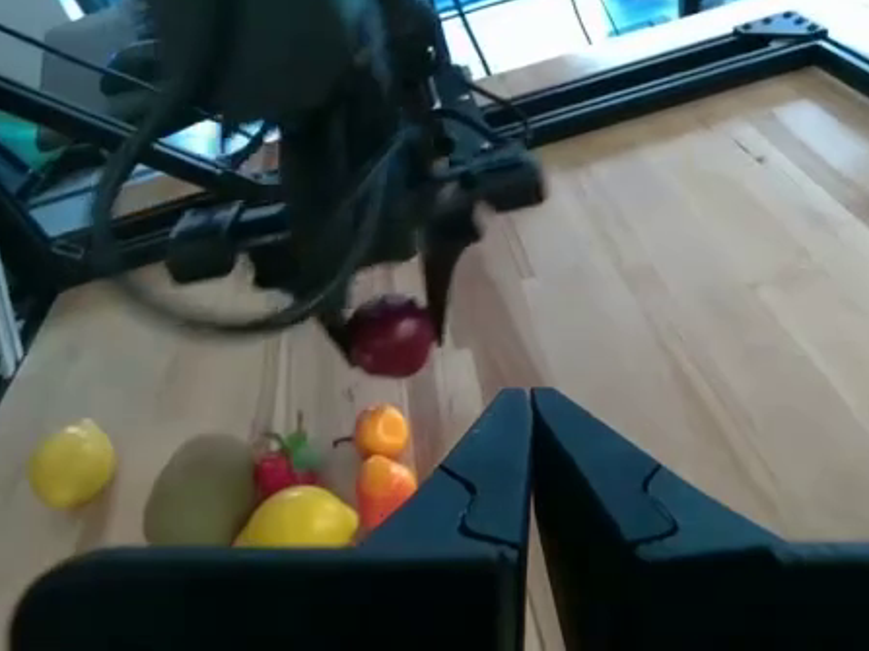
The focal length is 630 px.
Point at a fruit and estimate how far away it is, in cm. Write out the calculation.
Location: (72, 457)
Edges: (46, 439), (98, 491)
Apparent span = √((98 − 46)² + (491 − 439)²) = 74 px
Actual span ≈ 4.3 cm
Depth = focal length × actual span ÷ apparent span = 630 × 4.3 ÷ 74 = 36.6 cm
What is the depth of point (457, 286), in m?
0.452
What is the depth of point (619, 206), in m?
0.477
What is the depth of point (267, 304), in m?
0.488
